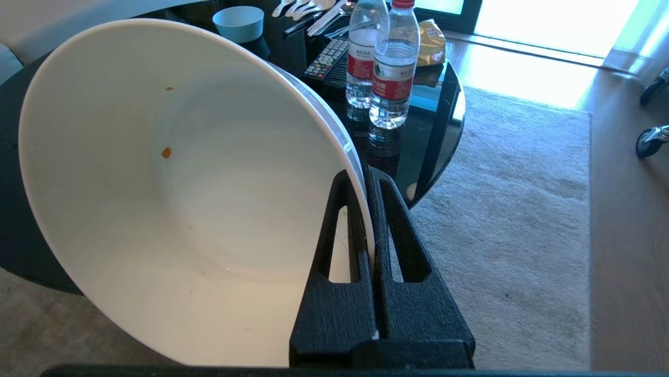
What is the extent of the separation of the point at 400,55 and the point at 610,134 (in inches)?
46.52

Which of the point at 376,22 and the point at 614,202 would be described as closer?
the point at 376,22

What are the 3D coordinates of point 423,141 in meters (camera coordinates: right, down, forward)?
(0.143, -0.081, 0.548)

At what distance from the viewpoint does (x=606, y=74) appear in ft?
4.769

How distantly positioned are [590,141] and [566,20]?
0.823 metres

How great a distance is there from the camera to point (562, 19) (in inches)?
64.80

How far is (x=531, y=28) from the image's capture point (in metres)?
1.728

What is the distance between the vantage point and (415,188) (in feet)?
1.576

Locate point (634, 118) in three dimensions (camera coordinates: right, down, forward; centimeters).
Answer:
(113.5, -27.8, 126.5)

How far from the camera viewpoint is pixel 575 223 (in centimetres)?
97.7

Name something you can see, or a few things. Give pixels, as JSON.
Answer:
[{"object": "dish", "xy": [172, 193]}]

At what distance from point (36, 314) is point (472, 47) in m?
1.944

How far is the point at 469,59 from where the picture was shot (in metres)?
1.610

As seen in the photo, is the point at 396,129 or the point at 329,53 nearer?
the point at 396,129

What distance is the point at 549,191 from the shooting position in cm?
106.0

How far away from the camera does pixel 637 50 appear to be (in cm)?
141.6

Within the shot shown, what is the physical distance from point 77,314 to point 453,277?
0.936 m

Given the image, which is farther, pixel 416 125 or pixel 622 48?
pixel 622 48
